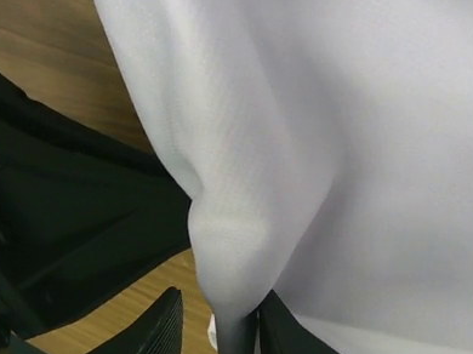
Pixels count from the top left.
Find the white cloth. Give the pixel, then the depth in cm. -> [392, 124], 14.8 cm
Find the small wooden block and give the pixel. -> This image doesn't seem to have a small wooden block in it.
